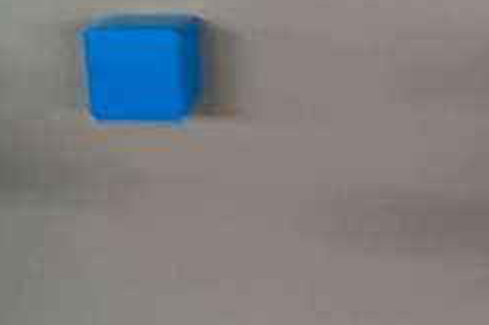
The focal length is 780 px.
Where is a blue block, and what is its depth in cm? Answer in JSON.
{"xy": [142, 60], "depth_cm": 39.3}
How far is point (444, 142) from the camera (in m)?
0.452
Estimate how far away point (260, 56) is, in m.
0.440
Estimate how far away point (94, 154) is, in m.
0.463
